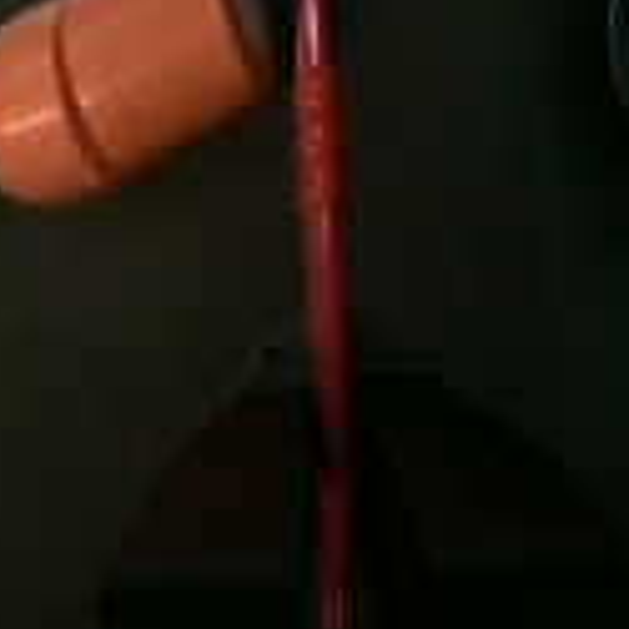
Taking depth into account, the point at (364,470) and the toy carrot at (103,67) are 10.6 centimetres apart.
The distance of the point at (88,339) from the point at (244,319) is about 5.2 centimetres.
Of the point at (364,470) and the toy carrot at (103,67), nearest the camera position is the point at (364,470).
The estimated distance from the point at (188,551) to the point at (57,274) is 17.4 centimetres.
